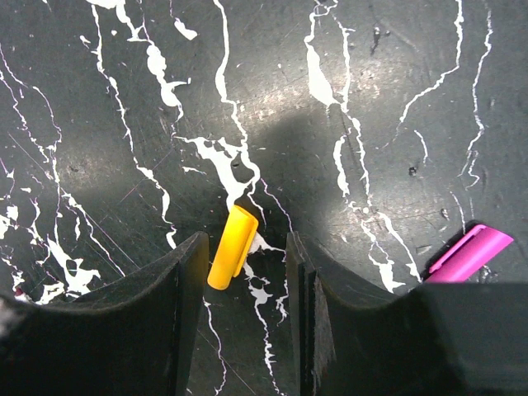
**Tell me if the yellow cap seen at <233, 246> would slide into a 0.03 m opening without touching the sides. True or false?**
True.

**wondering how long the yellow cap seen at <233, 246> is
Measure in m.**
0.041

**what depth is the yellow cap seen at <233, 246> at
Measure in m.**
0.154

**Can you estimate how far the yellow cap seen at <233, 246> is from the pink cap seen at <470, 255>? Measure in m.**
0.110

